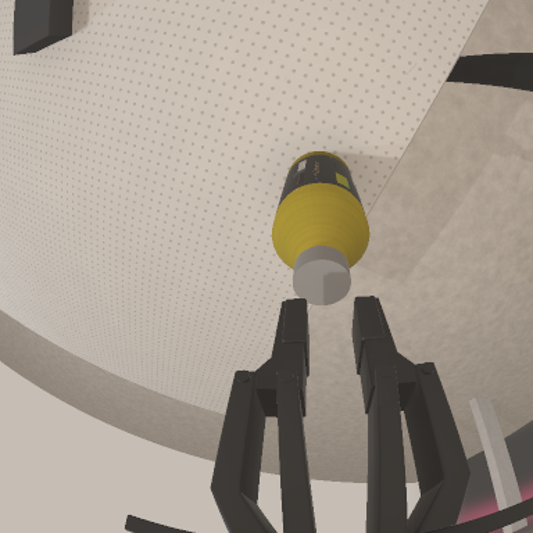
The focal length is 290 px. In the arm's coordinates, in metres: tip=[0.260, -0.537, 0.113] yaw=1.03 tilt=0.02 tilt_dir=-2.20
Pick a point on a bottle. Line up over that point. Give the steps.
Bottle: at (319, 226)
Where the gripper would land: (329, 289)
Gap right in the image: about -0.004 m
Gap up in the image: about 0.022 m
Image right, in the arm's axes = (cos(yaw), sin(yaw)) = (cos(1.03), sin(1.03)) = (0.515, 0.857)
Image up, in the arm's axes = (-sin(yaw), cos(yaw)) = (-0.857, 0.515)
Move = gap right * image right + gap up * image up = -0.004 * (0.515, 0.857) + 0.022 * (-0.857, 0.515) = (-0.021, 0.008) m
Target = tip + move = (0.260, -0.537) + (-0.021, 0.008) = (0.239, -0.529) m
Distance to move = sqrt((-0.021)^2 + 0.008^2) = 0.022 m
Lined up before moving (within 0.02 m)? 0.022 >= 0.02, so no
